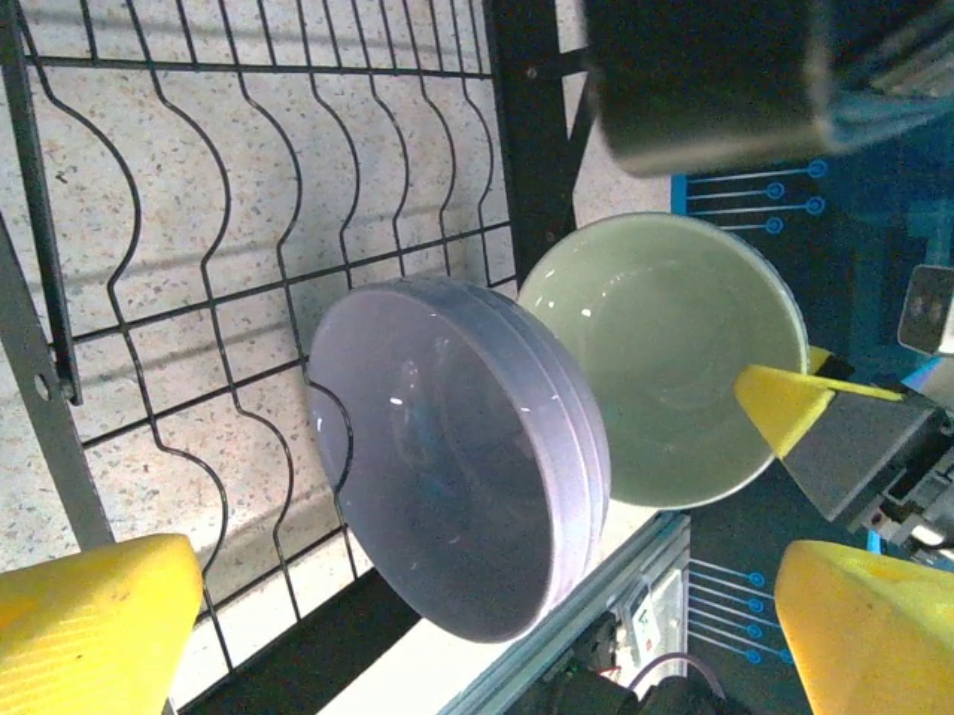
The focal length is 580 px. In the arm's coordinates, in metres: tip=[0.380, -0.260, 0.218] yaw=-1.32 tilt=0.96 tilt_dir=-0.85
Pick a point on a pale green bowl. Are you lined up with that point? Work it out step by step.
Pale green bowl: pixel (661, 301)
Spot straight below the gripper: (70, 415)
Offset right in the picture ≈ 0.244 m
Offset up in the picture ≈ 0.045 m
Picture right, in the arm's axes = (cos(yaw), sin(yaw)) = (cos(-1.32), sin(-1.32)) = (0.248, -0.969)
Picture up, in the arm's axes = (-sin(yaw), cos(yaw)) = (0.969, 0.248)
Move = offset right × picture right + offset up × picture up = 0.244 × (0.248, -0.969) + 0.045 × (0.969, 0.248) = (0.104, -0.225) m
Goal = tip + move = (0.380, -0.260) + (0.104, -0.225) = (0.484, -0.485) m
Distance to move = √(0.104² + (-0.225)²) = 0.248 m
Lined up (within 0.02 m)? 0.248 ≥ 0.02, so no
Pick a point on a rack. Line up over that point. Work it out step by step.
Rack: pixel (173, 350)
Spot straight below the gripper: (70, 415)
Offset right in the picture ≈ 0.039 m
Offset up in the picture ≈ 0.023 m
Picture right, in the arm's axes = (cos(yaw), sin(yaw)) = (cos(-1.32), sin(-1.32)) = (0.248, -0.969)
Picture up, in the arm's axes = (-sin(yaw), cos(yaw)) = (0.969, 0.248)
Move = offset right × picture right + offset up × picture up = 0.039 × (0.248, -0.969) + 0.023 × (0.969, 0.248) = (0.032, -0.032) m
Goal = tip + move = (0.380, -0.260) + (0.032, -0.032) = (0.412, -0.292) m
Distance to move = √(0.032² + (-0.032)²) = 0.045 m
Lined up before the move (within 0.02 m)? 0.045 ≥ 0.02, so no
